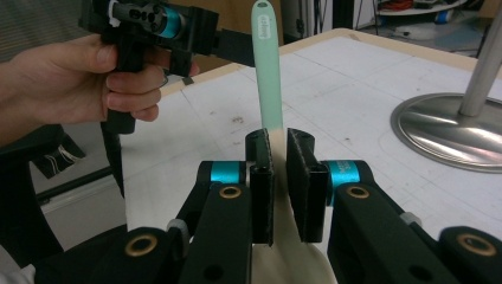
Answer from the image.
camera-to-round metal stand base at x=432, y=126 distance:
0.28 m
